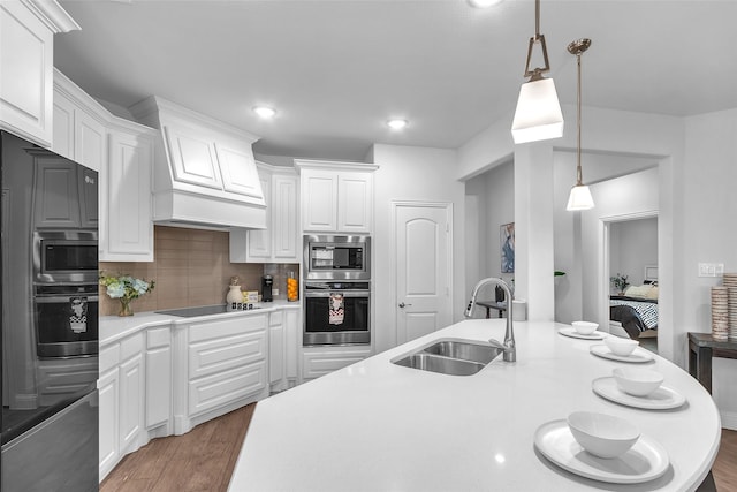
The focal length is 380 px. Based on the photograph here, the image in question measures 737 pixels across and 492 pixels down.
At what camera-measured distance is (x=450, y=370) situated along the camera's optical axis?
1.87m

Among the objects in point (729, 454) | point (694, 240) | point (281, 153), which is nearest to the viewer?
point (729, 454)

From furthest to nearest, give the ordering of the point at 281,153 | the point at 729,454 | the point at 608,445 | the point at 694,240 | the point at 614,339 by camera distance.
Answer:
the point at 281,153 → the point at 694,240 → the point at 729,454 → the point at 614,339 → the point at 608,445

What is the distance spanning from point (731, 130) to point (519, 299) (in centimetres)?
222

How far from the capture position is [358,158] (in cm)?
465

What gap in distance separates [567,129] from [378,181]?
1774 mm

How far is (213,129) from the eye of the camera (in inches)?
129

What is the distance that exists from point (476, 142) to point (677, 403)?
3.01 metres

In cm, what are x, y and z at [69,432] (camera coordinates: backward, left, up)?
(-152, 118, -74)

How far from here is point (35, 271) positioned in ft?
4.38

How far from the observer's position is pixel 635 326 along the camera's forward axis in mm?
5355

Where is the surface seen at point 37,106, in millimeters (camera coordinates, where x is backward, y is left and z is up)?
(-1521, 1309, 551)

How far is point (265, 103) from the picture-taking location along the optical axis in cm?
294

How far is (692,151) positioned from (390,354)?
10.7ft

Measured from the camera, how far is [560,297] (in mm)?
4238

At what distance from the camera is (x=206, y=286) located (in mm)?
3684

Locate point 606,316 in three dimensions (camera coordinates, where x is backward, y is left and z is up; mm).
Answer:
(-4793, -2961, -875)

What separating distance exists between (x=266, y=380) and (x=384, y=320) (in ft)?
4.18

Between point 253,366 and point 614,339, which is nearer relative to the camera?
point 614,339

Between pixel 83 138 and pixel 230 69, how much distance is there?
971 mm

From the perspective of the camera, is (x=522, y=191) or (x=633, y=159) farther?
(x=633, y=159)

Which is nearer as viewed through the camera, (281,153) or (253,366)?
(253,366)

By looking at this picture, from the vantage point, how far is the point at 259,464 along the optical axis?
830mm
